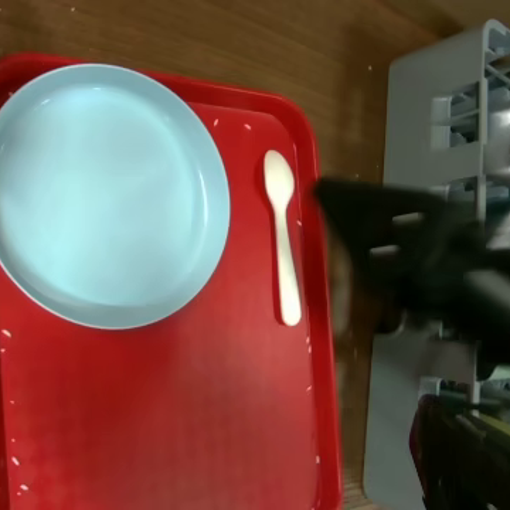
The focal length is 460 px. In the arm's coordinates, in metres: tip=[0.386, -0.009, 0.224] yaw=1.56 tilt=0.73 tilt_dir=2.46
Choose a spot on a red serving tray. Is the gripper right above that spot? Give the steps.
Red serving tray: pixel (167, 415)
Spot straight below the gripper: (14, 337)
Gap right in the image ≈ 0.114 m
Gap up in the image ≈ -0.063 m
Image right, in the arm's axes = (cos(yaw), sin(yaw)) = (cos(1.56), sin(1.56)) = (0.011, 1.000)
Image up, in the arm's axes = (-sin(yaw), cos(yaw)) = (-1.000, 0.011)
Move = gap right * image right + gap up * image up = 0.114 * (0.011, 1.000) + (-0.063) * (-1.000, 0.011) = (0.064, 0.113) m
Goal = tip + move = (0.386, -0.009) + (0.064, 0.113) = (0.450, 0.104) m
Length of the move = sqrt(0.064^2 + 0.113^2) = 0.130 m
Lined up (within 0.02 m)? 0.130 >= 0.02, so no
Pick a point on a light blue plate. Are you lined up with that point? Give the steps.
Light blue plate: pixel (104, 186)
Spot straight below the gripper: (14, 337)
Gap right in the image ≈ 0.056 m
Gap up in the image ≈ 0.107 m
Image right, in the arm's axes = (cos(yaw), sin(yaw)) = (cos(1.56), sin(1.56)) = (0.011, 1.000)
Image up, in the arm's axes = (-sin(yaw), cos(yaw)) = (-1.000, 0.011)
Move = gap right * image right + gap up * image up = 0.056 * (0.011, 1.000) + 0.107 * (-1.000, 0.011) = (-0.106, 0.057) m
Goal = tip + move = (0.386, -0.009) + (-0.106, 0.057) = (0.280, 0.048) m
Length of the move = sqrt((-0.106)^2 + 0.057^2) = 0.120 m
Lined up (within 0.02 m)? 0.120 >= 0.02, so no
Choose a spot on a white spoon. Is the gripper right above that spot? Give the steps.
White spoon: pixel (278, 172)
Spot straight below the gripper: (14, 337)
Gap right in the image ≈ 0.216 m
Gap up in the image ≈ 0.140 m
Image right, in the arm's axes = (cos(yaw), sin(yaw)) = (cos(1.56), sin(1.56)) = (0.011, 1.000)
Image up, in the arm's axes = (-sin(yaw), cos(yaw)) = (-1.000, 0.011)
Move = gap right * image right + gap up * image up = 0.216 * (0.011, 1.000) + 0.140 * (-1.000, 0.011) = (-0.138, 0.218) m
Goal = tip + move = (0.386, -0.009) + (-0.138, 0.218) = (0.248, 0.209) m
Length of the move = sqrt((-0.138)^2 + 0.218^2) = 0.258 m
Lined up (within 0.02 m)? 0.258 >= 0.02, so no
